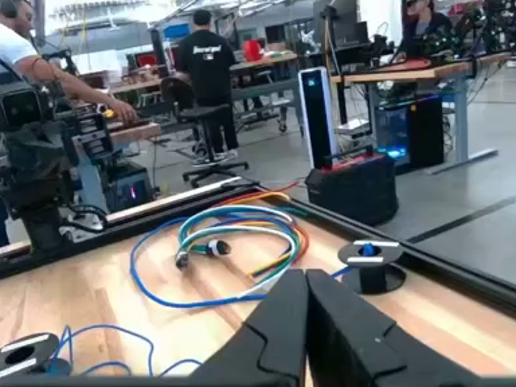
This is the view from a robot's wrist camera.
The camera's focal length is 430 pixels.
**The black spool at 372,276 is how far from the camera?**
44.6 cm

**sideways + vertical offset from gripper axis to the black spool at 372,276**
right 9.9 cm, down 15.9 cm

